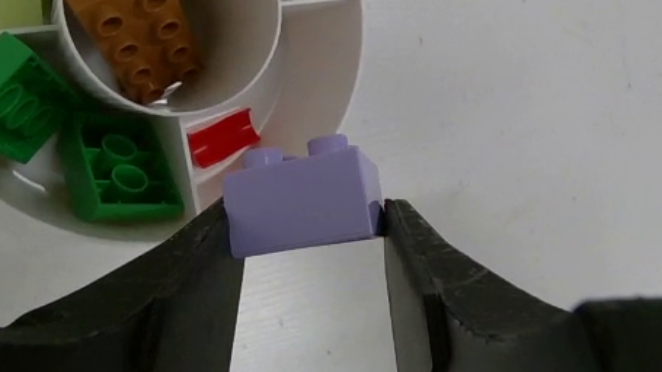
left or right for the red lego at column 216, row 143 left
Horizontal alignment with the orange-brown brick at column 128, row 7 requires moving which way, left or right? left
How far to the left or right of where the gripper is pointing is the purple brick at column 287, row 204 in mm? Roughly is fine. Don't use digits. left by five millimetres
